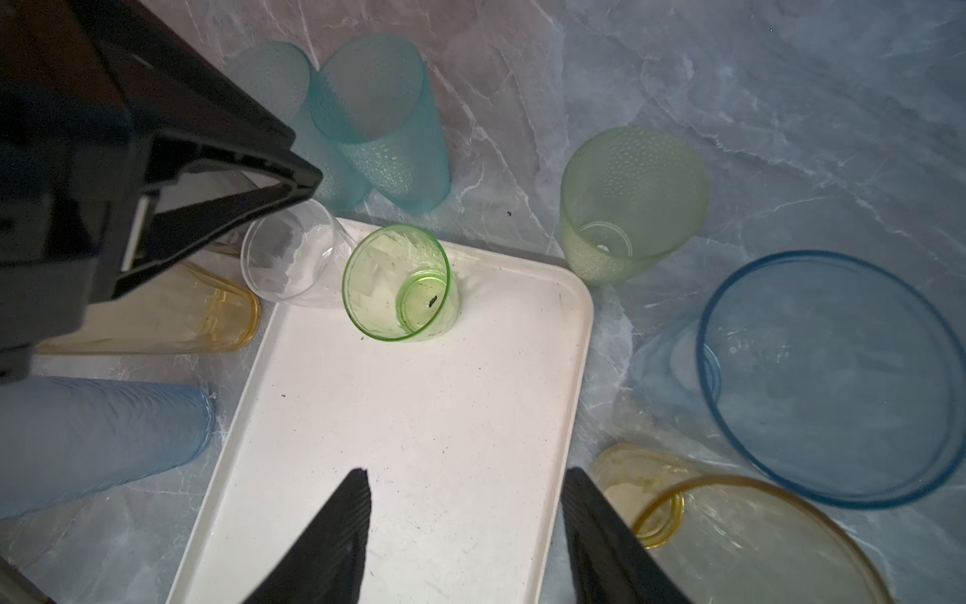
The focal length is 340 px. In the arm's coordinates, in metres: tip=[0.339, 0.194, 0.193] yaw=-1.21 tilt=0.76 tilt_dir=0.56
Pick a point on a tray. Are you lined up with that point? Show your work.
Tray: pixel (451, 411)
Where the gripper would land if lowered vertically: (510, 425)
Error right in the picture ≈ -0.047 m
Error up in the picture ≈ 0.009 m
Picture right, in the arm's axes = (cos(yaw), sin(yaw)) = (cos(-1.21), sin(-1.21)) = (0.353, -0.936)
Picture up, in the arm's axes = (-sin(yaw), cos(yaw)) = (0.936, 0.353)
Move = error right × picture right + error up × picture up = -0.047 × (0.353, -0.936) + 0.009 × (0.936, 0.353) = (-0.008, 0.047) m
New position = tip + move = (0.339, 0.194) + (-0.008, 0.047) = (0.331, 0.241) m
Length of the move = √((-0.008)² + 0.047²) = 0.048 m
Lined up (within 0.02 m)? 0.048 ≥ 0.02, so no
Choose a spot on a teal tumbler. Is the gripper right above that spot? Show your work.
Teal tumbler: pixel (397, 149)
Where the gripper would land if lowered vertically: (510, 425)
Error right in the picture ≈ -0.060 m
Error up in the picture ≈ 0.166 m
Picture right, in the arm's axes = (cos(yaw), sin(yaw)) = (cos(-1.21), sin(-1.21)) = (0.353, -0.936)
Picture up, in the arm's axes = (-sin(yaw), cos(yaw)) = (0.936, 0.353)
Move = error right × picture right + error up × picture up = -0.060 × (0.353, -0.936) + 0.166 × (0.936, 0.353) = (0.134, 0.115) m
New position = tip + move = (0.339, 0.194) + (0.134, 0.115) = (0.473, 0.309) m
Length of the move = √(0.134² + 0.115²) = 0.177 m
Lined up (within 0.02 m)? 0.177 ≥ 0.02, so no
